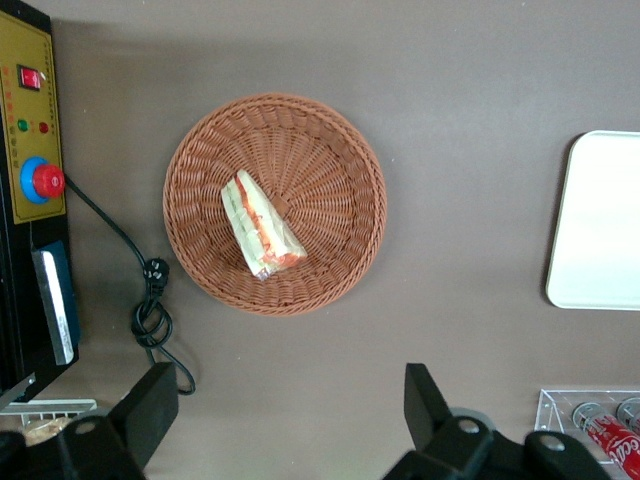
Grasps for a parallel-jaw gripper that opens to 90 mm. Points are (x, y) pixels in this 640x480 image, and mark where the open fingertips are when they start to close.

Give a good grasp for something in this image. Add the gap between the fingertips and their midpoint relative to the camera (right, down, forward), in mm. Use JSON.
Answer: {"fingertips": [[130, 309], [178, 315]], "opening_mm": 71, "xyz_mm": [-255, 102, 587]}

